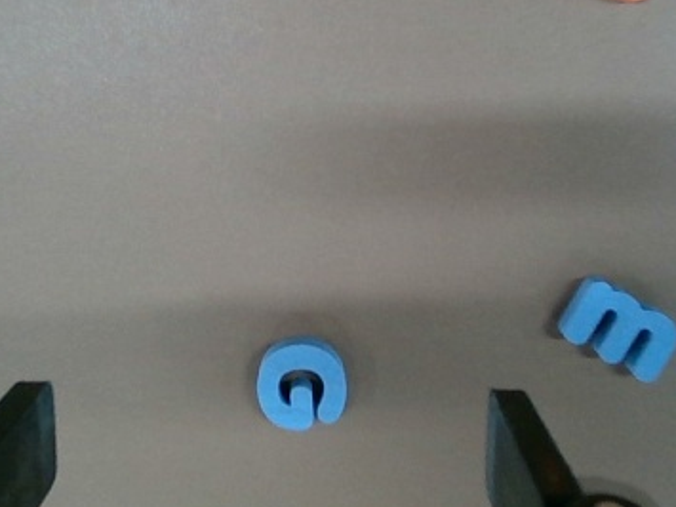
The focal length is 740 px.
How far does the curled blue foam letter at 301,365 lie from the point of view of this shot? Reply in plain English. The curled blue foam letter at 301,365 sits about 258 mm away.
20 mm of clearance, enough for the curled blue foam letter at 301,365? no
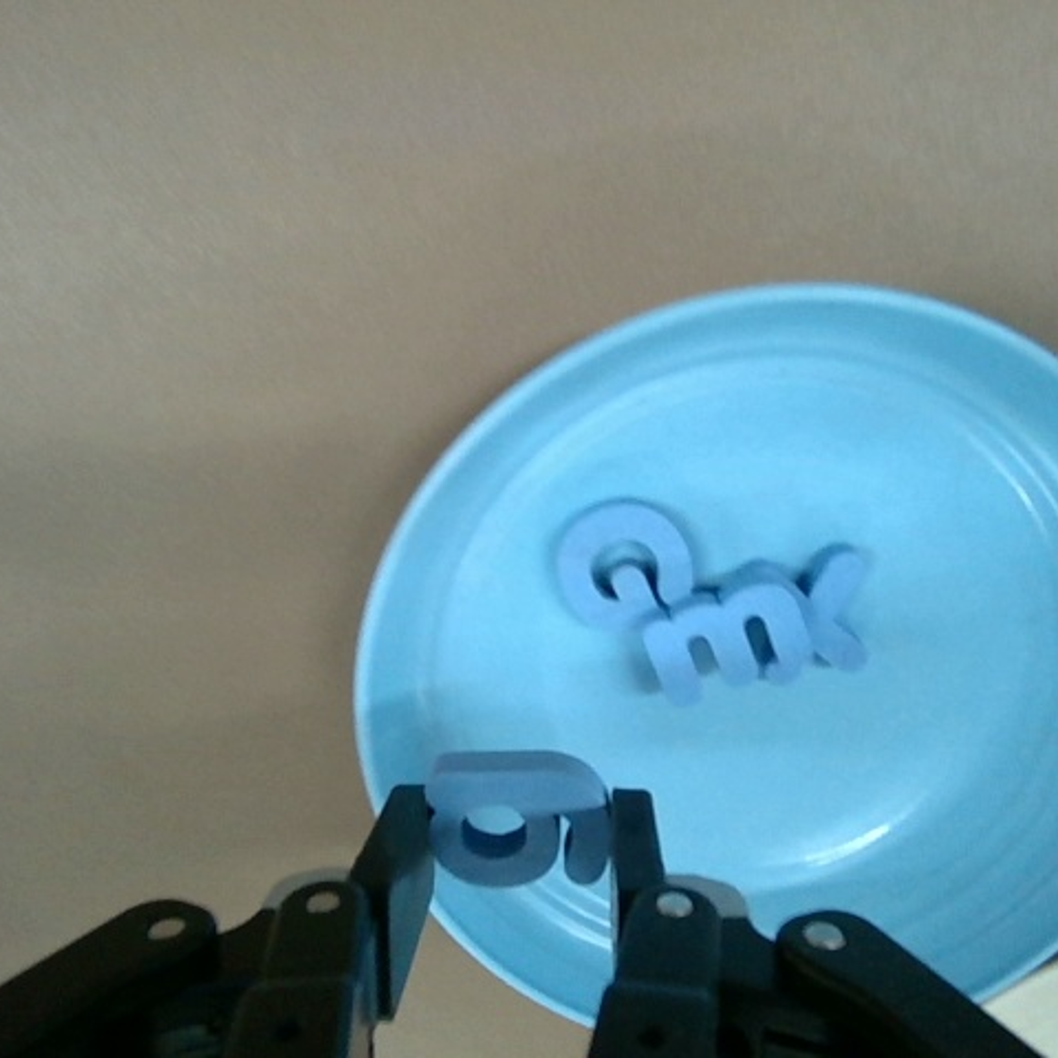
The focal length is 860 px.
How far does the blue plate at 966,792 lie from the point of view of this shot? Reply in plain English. The blue plate at 966,792 sits about 226 mm away.
